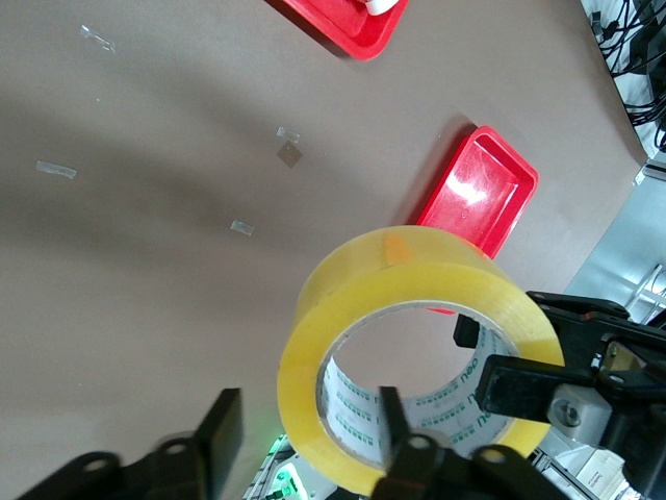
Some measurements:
Which ways, and how much each, should the gripper shift so its fingertips land on the tape at (391,270)?
Right 3.4cm; up 5.4cm; forward 1.4cm.
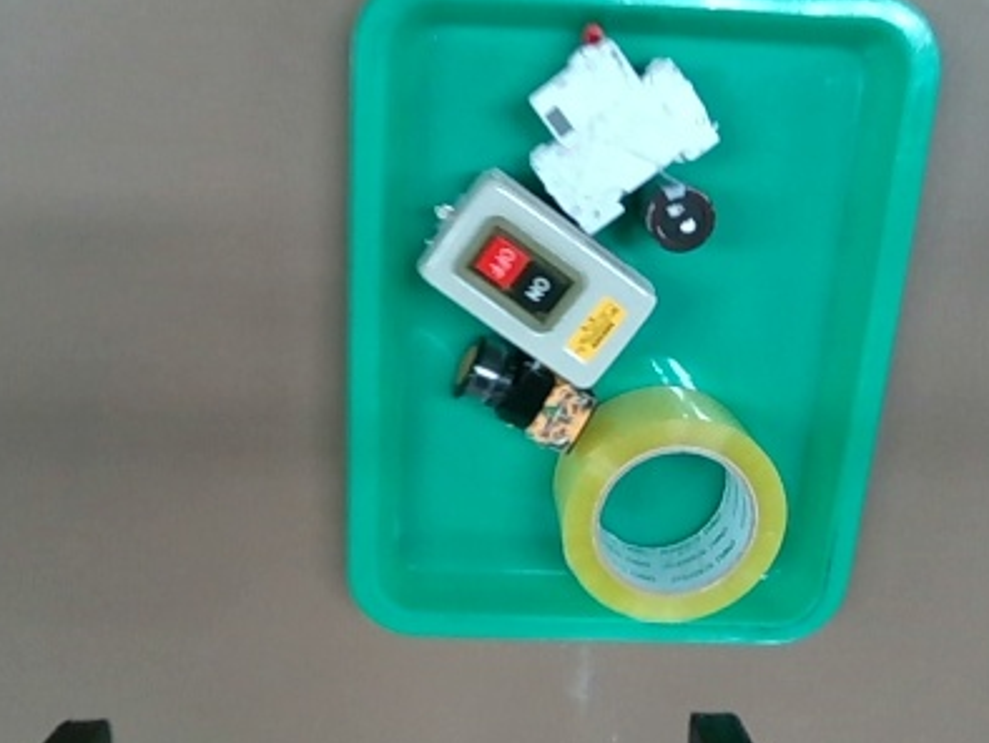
Which ways, and how much each, should the gripper shift so its fingertips land on the green tray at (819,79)?
Right 17.6cm; up 17.2cm; forward 31.0cm.
